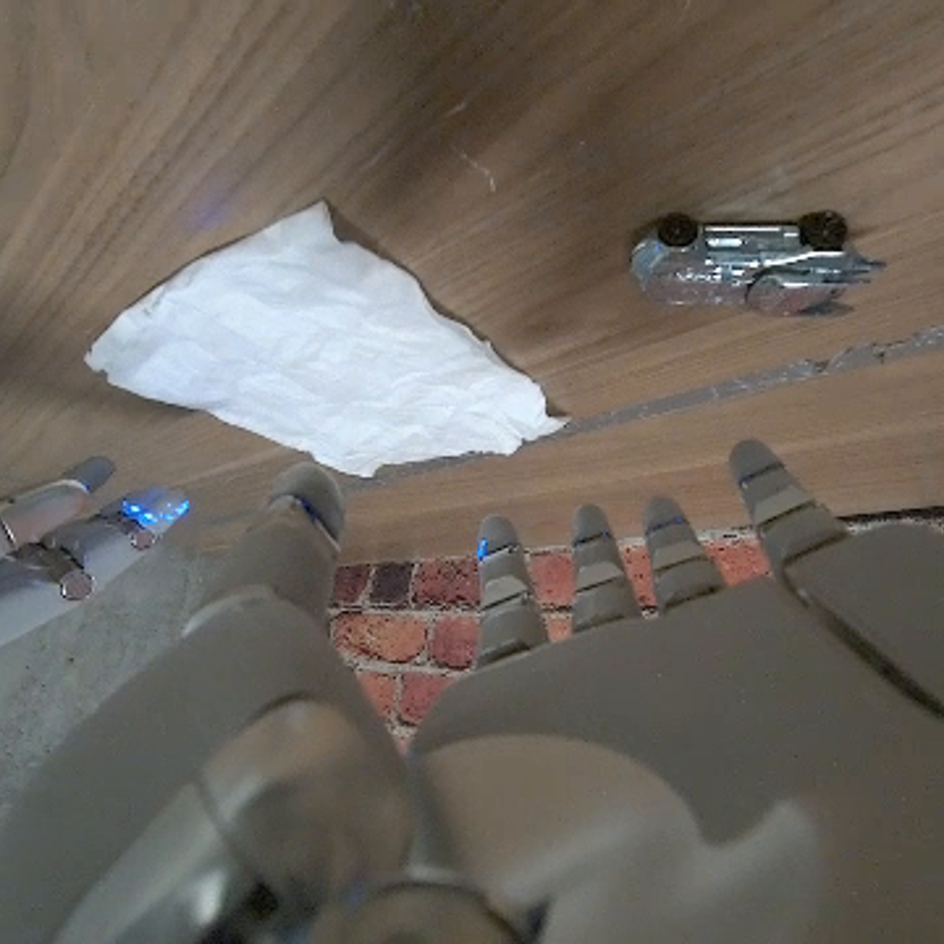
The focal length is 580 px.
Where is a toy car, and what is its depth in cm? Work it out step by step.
Position in the image: (751, 258)
Opposite edges: (633, 266), (882, 262)
Span in the image = sqrt((882 - 633)**2 + (266 - 262)**2) = 249 px
Real span ~ 7.5 cm
Distance = focal length * real span / span in the image = 580 * 7.5 / 249 = 17.5 cm
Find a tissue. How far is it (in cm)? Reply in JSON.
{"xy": [315, 347], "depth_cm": 26.7}
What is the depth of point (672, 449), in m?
0.371
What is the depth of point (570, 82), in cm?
14.8
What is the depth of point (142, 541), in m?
0.286
